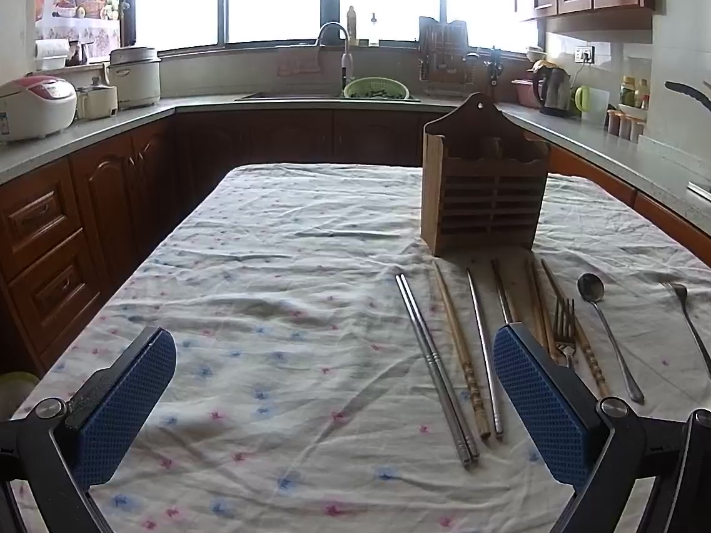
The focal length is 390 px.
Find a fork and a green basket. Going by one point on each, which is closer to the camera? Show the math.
Fork: at (563, 323), depth ≈ 30.1 cm
Green basket: at (386, 86), depth ≈ 179.2 cm
Depths: 30.1 < 179.2
Closer: fork
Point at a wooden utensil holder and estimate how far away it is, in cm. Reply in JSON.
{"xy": [483, 170], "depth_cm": 40.5}
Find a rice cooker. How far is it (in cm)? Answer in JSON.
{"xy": [132, 72], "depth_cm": 154.4}
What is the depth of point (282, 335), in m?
0.310
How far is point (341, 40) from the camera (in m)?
1.968
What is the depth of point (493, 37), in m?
2.000
